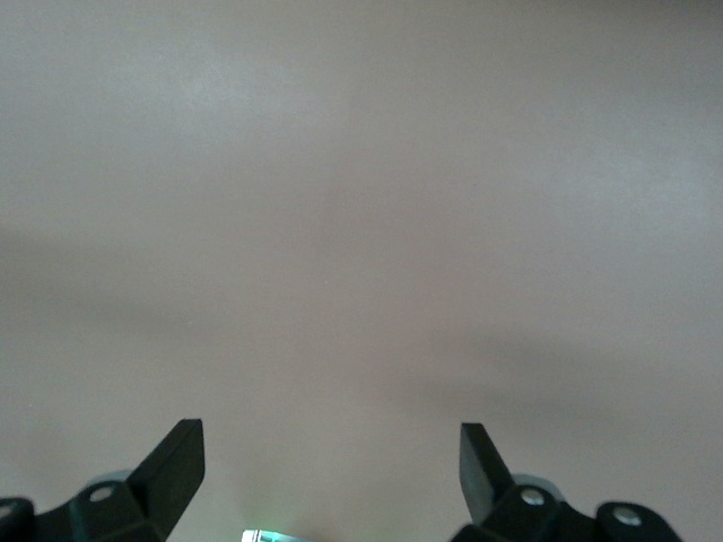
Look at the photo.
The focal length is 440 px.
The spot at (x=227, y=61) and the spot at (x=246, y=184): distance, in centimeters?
14.9

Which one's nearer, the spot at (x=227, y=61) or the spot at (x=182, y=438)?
spot at (x=182, y=438)

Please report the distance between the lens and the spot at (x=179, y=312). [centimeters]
58.8

